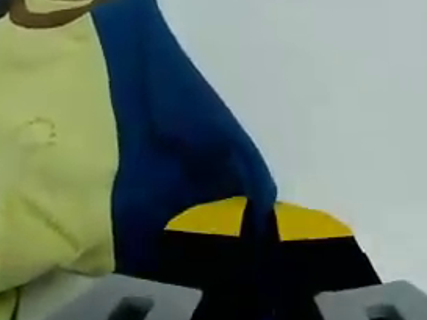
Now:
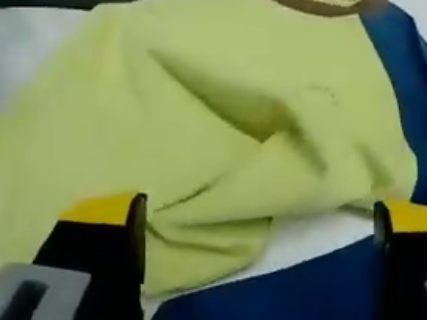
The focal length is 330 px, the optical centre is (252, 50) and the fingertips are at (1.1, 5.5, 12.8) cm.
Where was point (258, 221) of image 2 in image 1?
[5, 295]
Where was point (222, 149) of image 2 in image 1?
out of view
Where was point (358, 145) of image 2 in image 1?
[68, 183]
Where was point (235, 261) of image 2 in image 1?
out of view
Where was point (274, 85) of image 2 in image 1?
[0, 131]
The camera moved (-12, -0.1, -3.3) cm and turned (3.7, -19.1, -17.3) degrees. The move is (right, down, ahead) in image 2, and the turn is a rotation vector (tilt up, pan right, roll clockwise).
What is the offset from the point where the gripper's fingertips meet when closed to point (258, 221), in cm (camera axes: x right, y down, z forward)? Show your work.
Match in image 1: (5, 295)
Lens distortion: too large to triangulate
Depth by eye ≈ 15.6 cm
Right of the camera ≈ 0.3 cm
Down from the camera ≈ 9.0 cm
Offset = (right, down, depth) - fingertips = (0.3, 9.0, 15.6) - (1.1, 5.5, 12.8) = (-0.8, 3.5, 2.8) cm
Would closing now pinch that exact spot? no
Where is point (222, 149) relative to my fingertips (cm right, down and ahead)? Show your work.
Match in image 1: out of view, so can't triangulate
Depth by eye ≈ 19.4 cm
Right of the camera ≈ -1.8 cm
Down from the camera ≈ 6.0 cm
Offset = (right, down, depth) - fingertips = (-1.8, 6.0, 19.4) - (1.1, 5.5, 12.8) = (-2.9, 0.5, 6.6) cm
Would closing now pinch that exact spot? no
